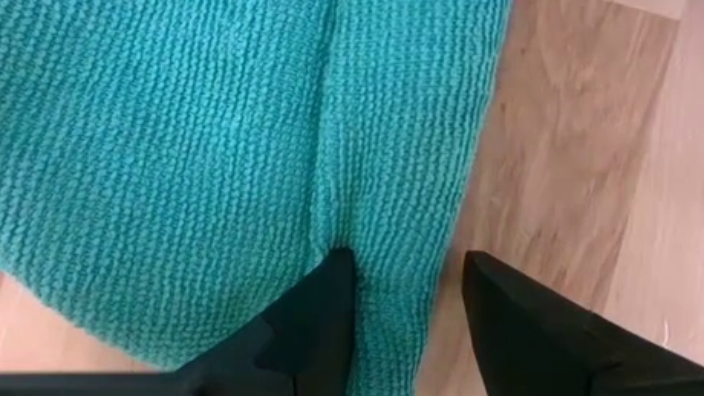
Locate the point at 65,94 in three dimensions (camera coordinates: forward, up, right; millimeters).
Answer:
(100, 21, -58)

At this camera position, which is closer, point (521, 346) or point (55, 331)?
point (521, 346)

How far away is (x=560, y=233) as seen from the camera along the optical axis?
0.110 meters

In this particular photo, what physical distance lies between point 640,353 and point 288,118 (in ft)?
0.247

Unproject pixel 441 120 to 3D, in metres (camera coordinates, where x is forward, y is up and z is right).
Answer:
(0.099, 0.016, 0.018)

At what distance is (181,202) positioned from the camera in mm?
103

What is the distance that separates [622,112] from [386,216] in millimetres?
59

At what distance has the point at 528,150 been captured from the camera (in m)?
0.109

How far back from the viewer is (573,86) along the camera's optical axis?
10.8 centimetres

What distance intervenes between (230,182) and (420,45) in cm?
4.8

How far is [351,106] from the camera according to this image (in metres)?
0.101

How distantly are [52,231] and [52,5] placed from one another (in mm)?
45

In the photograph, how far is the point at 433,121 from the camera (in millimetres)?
99

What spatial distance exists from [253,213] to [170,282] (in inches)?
0.87

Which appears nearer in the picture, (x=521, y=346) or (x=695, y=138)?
(x=521, y=346)

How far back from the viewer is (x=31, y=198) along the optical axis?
98mm

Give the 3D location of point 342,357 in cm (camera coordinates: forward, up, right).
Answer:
(8.7, -2.8, -0.2)

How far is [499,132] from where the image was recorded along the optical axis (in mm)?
109

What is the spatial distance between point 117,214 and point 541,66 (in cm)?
9.6

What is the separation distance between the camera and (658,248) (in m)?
0.111

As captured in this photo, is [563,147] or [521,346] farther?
[563,147]
